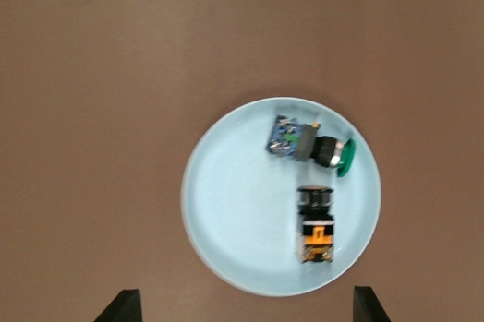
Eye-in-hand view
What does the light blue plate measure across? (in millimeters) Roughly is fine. about 184 millimeters
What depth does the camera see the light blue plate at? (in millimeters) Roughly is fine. about 339 millimeters
